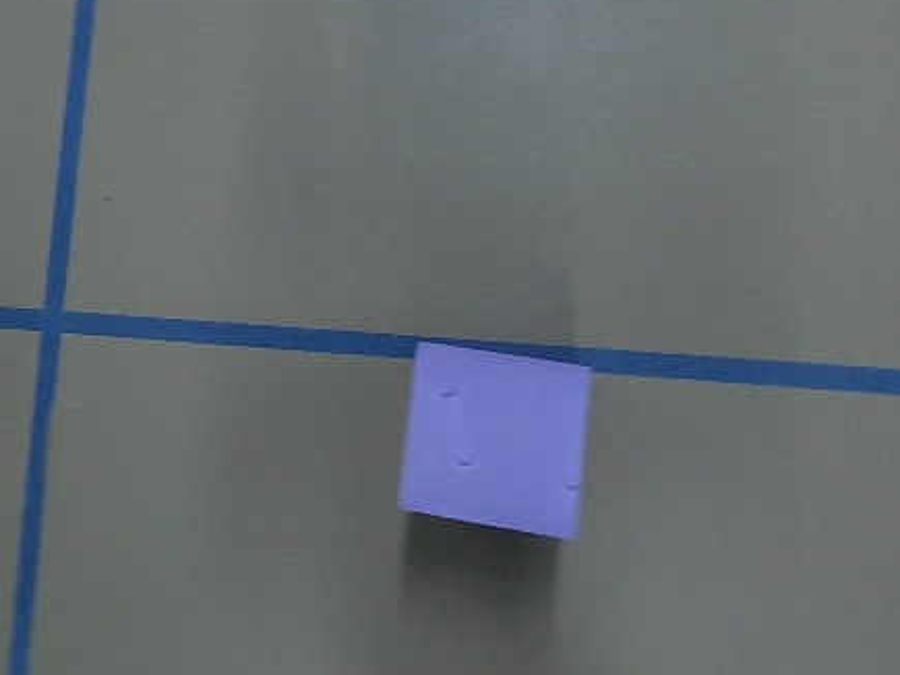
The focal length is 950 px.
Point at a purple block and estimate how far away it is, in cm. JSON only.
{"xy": [499, 423], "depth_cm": 33.6}
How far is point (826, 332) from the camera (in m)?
0.377
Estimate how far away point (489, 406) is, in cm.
33.8
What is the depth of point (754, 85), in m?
0.392
